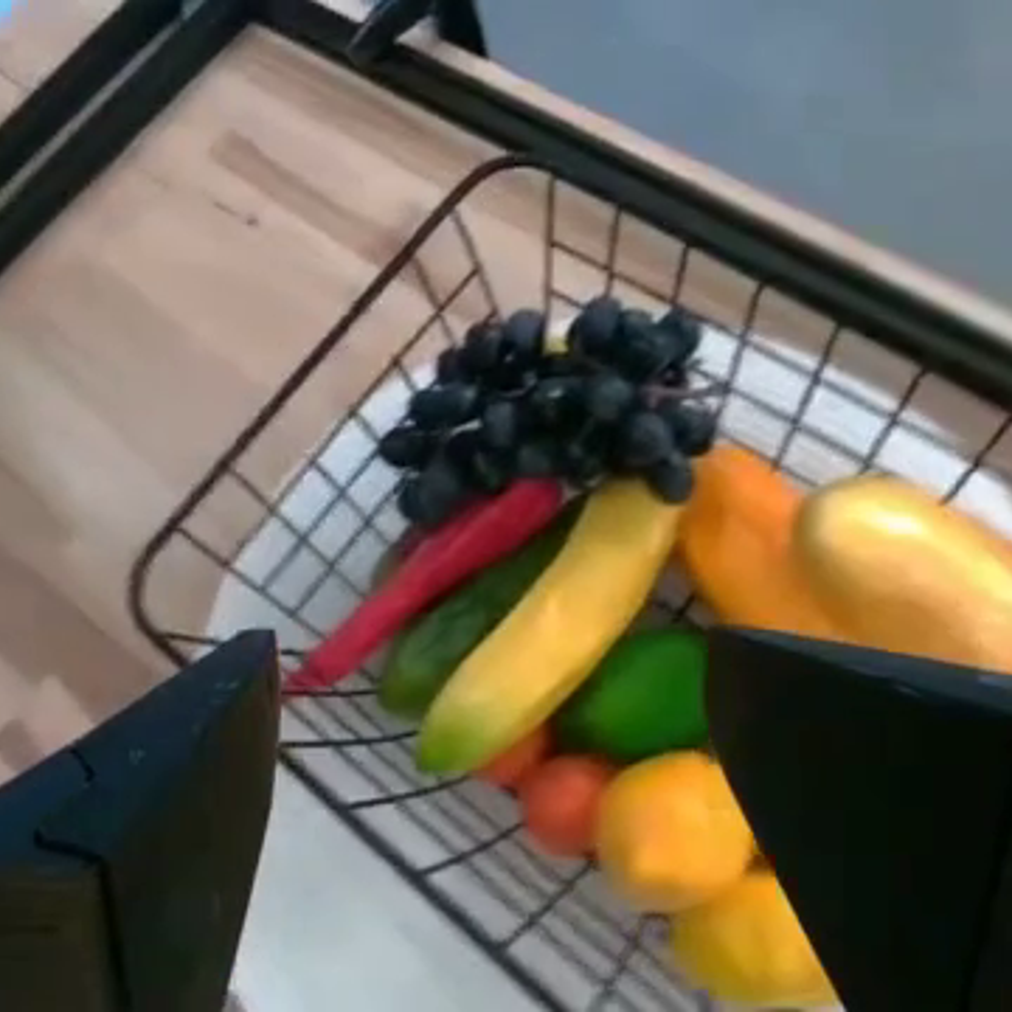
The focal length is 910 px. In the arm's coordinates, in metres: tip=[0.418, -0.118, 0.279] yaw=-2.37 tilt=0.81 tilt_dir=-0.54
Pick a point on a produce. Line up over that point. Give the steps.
Produce: at (569, 805)
Where the gripper would land: (617, 820)
Offset right in the image ≈ -0.019 m
Offset up in the image ≈ 0.008 m
Image right, in the arm's axes = (cos(yaw), sin(yaw)) = (cos(-2.37), sin(-2.37)) = (-0.717, -0.697)
Image up, in the arm's axes = (-sin(yaw), cos(yaw)) = (0.697, -0.717)
Move = offset right × image right + offset up × image up = -0.019 × (-0.717, -0.697) + 0.008 × (0.697, -0.717) = (0.019, 0.008) m
Goal = tip + move = (0.418, -0.118) + (0.019, 0.008) = (0.437, -0.110) m
Distance to move = √(0.019² + 0.008²) = 0.021 m
Lined up before the move (within 0.02 m)? 0.021 ≥ 0.02, so no
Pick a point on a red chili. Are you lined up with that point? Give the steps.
Red chili: at (445, 558)
Where the gripper would land: (617, 820)
Offset right in the image ≈ -0.059 m
Offset up in the image ≈ 0.101 m
Image right, in the arm's axes = (cos(yaw), sin(yaw)) = (cos(-2.37), sin(-2.37)) = (-0.717, -0.697)
Image up, in the arm's axes = (-sin(yaw), cos(yaw)) = (0.697, -0.717)
Move = offset right × image right + offset up × image up = -0.059 × (-0.717, -0.697) + 0.101 × (0.697, -0.717) = (0.113, -0.031) m
Goal = tip + move = (0.418, -0.118) + (0.113, -0.031) = (0.531, -0.149) m
Distance to move = √(0.113² + (-0.031)²) = 0.117 m
Lined up (within 0.02 m)? 0.117 ≥ 0.02, so no
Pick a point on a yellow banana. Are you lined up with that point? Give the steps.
Yellow banana: at (558, 611)
Where the gripper would land: (617, 820)
Offset right in the image ≈ -0.015 m
Offset up in the image ≈ 0.072 m
Image right, in the arm's axes = (cos(yaw), sin(yaw)) = (cos(-2.37), sin(-2.37)) = (-0.717, -0.697)
Image up, in the arm's axes = (-sin(yaw), cos(yaw)) = (0.697, -0.717)
Move = offset right × image right + offset up × image up = -0.015 × (-0.717, -0.697) + 0.072 × (0.697, -0.717) = (0.061, -0.041) m
Goal = tip + move = (0.418, -0.118) + (0.061, -0.041) = (0.479, -0.159) m
Distance to move = √(0.061² + (-0.041)²) = 0.073 m
Lined up (within 0.02 m)? 0.073 ≥ 0.02, so no
